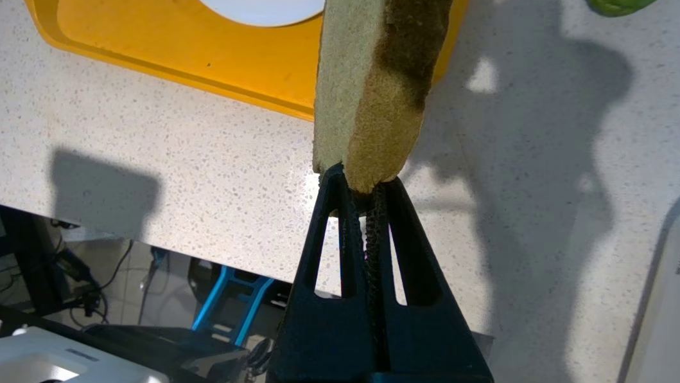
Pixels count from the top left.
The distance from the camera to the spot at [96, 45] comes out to 41 centimeters.
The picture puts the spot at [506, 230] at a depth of 39 centimeters.
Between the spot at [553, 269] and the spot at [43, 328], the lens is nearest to the spot at [553, 269].
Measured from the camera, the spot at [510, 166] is 38 centimeters away.
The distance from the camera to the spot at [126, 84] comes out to 42 centimeters.
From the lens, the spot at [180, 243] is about 44 centimeters away.
